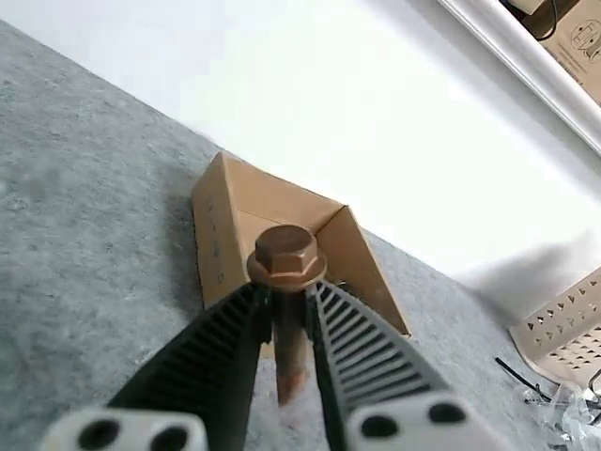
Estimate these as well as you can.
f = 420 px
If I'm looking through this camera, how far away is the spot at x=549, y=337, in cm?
54.7 cm
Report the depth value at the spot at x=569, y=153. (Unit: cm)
50.6 cm
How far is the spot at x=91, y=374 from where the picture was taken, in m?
0.210 m
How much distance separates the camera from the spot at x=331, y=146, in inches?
18.8 in
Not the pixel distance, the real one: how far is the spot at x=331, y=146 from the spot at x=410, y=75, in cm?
10.9 cm
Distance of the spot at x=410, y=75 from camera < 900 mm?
yes
